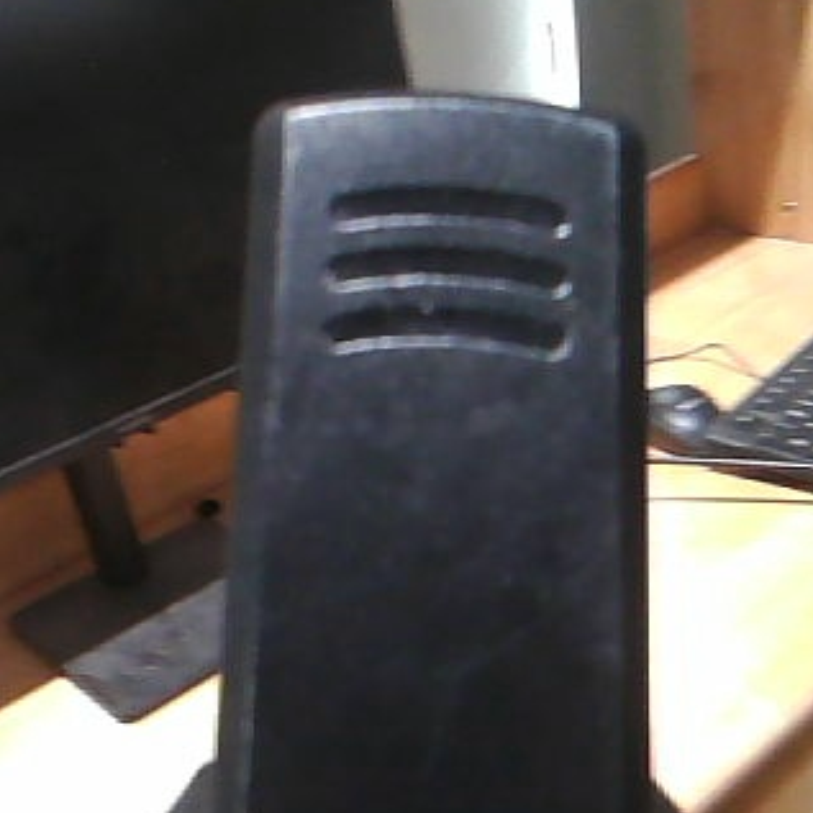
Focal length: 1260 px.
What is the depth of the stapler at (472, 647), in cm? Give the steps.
True size ≈ 3.0 cm
Edges: (225, 645), (643, 649)
Size in pixels = sqrt((643 - 225)^2 + (649 - 645)^2) = 418 px
Depth = focal length * true size / size in pixels = 1260 * 3.0 / 418 = 9.0 cm
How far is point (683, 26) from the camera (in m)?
1.27
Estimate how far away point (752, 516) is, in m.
0.84
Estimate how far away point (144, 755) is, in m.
0.72
